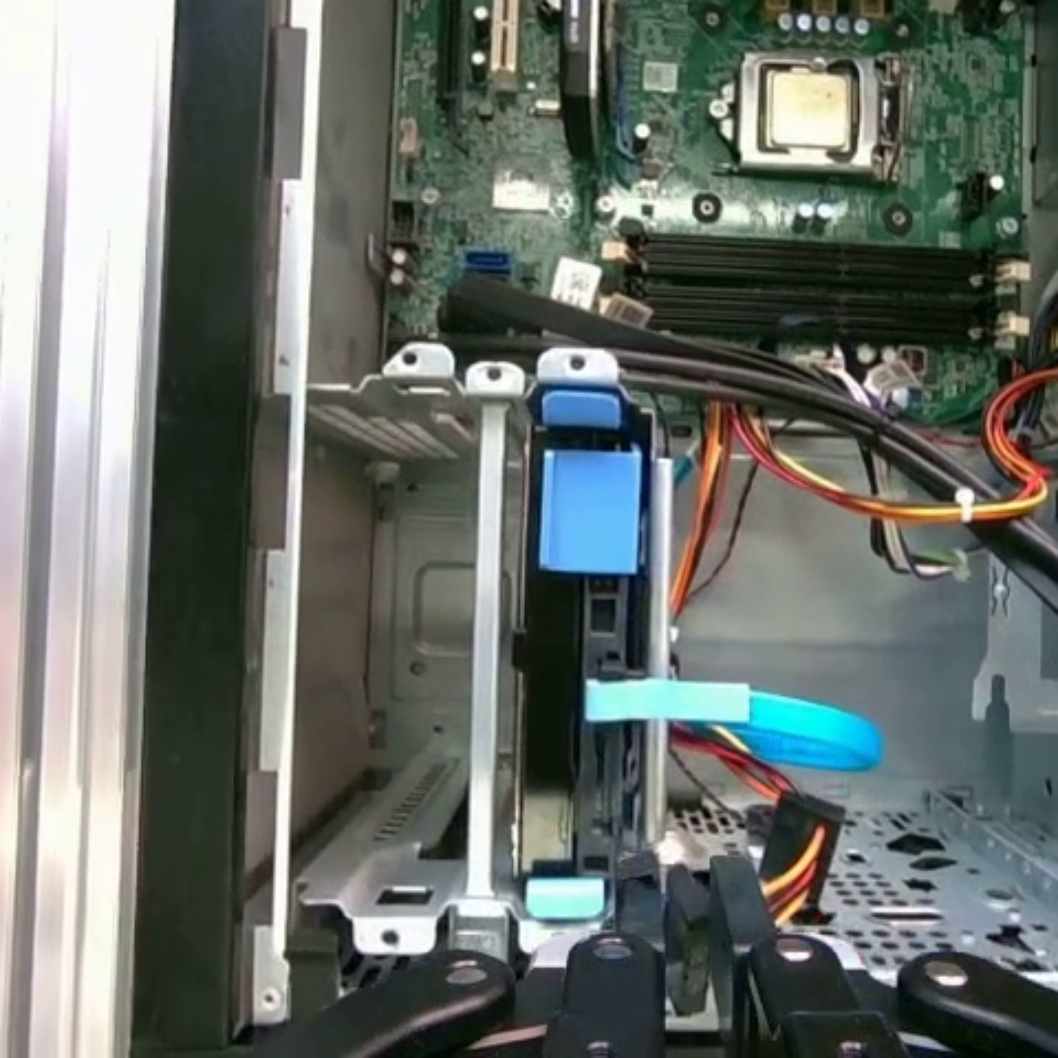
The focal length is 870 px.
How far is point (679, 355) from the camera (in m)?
0.265
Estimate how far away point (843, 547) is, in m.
0.353
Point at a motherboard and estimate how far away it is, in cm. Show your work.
Position in the image: (787, 175)
Opposite edges: (392, 197), (1022, 212)
Span in pixels = √((1022 − 392)² + (212 − 197)²) = 630 px
True span ≈ 24.5 cm
Distance = focal length × true span ÷ span in pixels = 870 × 24.5 ÷ 630 = 33.8 cm
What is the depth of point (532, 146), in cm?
33.2
